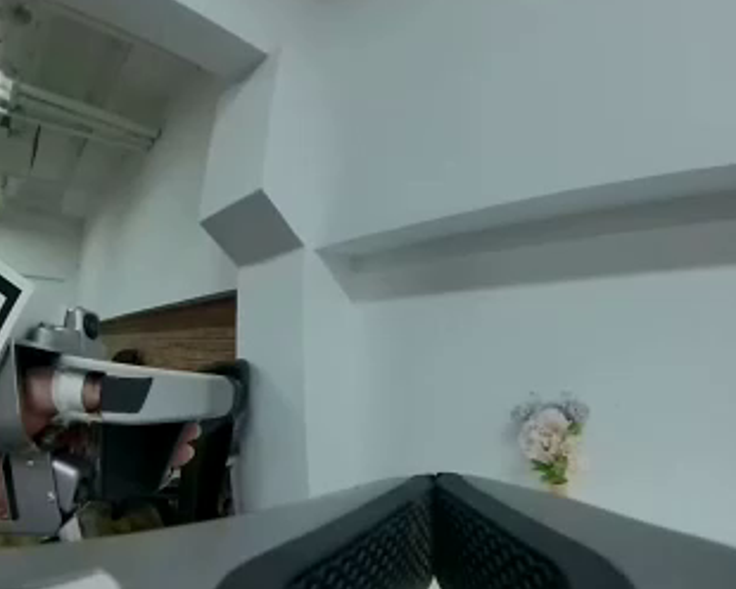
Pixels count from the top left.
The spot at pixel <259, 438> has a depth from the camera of 1160 mm.
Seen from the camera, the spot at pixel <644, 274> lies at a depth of 624 mm.
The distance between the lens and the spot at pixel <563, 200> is 661 mm.
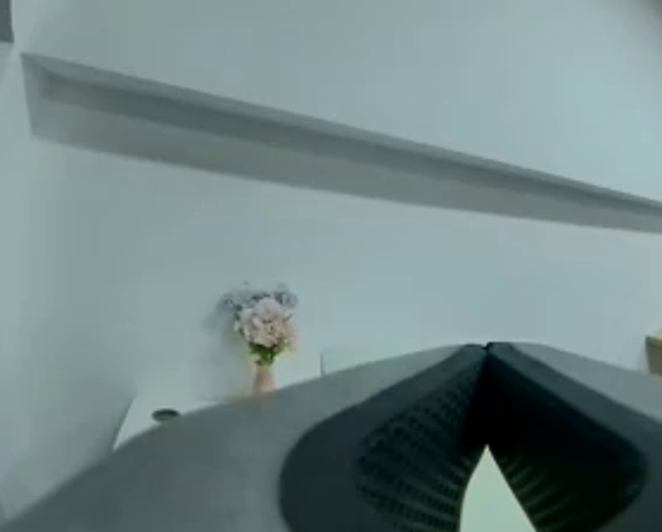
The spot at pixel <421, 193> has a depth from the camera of 1090 mm.
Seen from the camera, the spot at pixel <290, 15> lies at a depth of 788 mm.
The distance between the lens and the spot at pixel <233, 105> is 847 mm.
